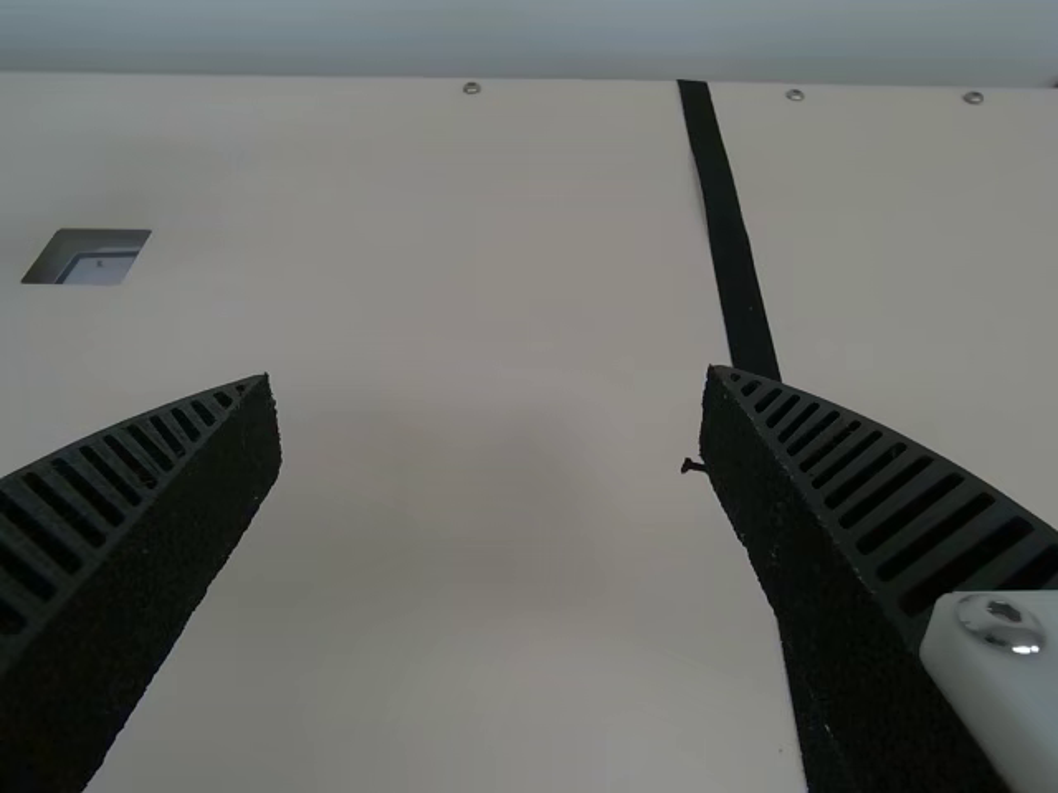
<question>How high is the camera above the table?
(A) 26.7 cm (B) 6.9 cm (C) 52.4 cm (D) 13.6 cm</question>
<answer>(A) 26.7 cm</answer>
